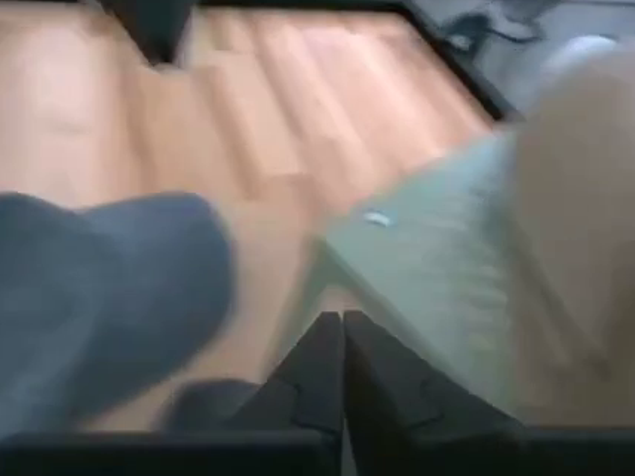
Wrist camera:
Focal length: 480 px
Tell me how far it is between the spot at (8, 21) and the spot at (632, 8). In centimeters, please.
414.4 centimeters
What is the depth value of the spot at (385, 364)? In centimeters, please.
7.8 centimeters
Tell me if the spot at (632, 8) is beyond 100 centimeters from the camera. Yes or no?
yes
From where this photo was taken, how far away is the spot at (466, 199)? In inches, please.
8.5 inches
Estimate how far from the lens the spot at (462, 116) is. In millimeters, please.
559 millimeters
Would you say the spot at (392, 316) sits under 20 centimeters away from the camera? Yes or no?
yes
